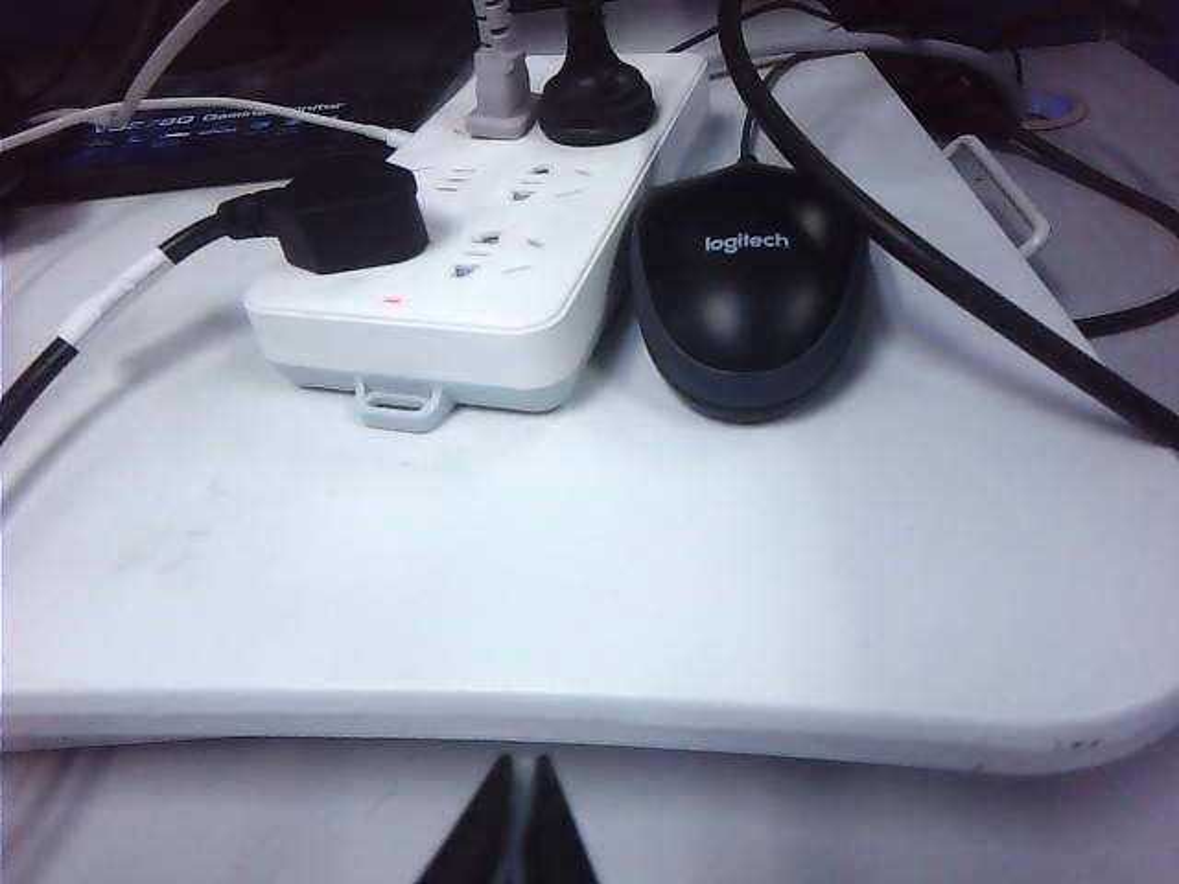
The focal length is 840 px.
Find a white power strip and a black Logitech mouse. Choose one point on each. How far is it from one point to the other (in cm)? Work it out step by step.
White power strip: pixel (489, 321), depth ~ 20.3 cm
Black Logitech mouse: pixel (747, 262), depth ~ 20.1 cm
Offset across the image ~ 6.4 cm
Depth offset = 20.3 - 20.1 = 0.2 cm
Total distance = sqrt(offset across the image**2 + depth offset**2) = sqrt(6.4**2 + 0.2**2) = 6.4 cm
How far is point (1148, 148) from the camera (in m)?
0.429
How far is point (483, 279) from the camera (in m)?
0.217
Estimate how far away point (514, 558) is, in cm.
18.4
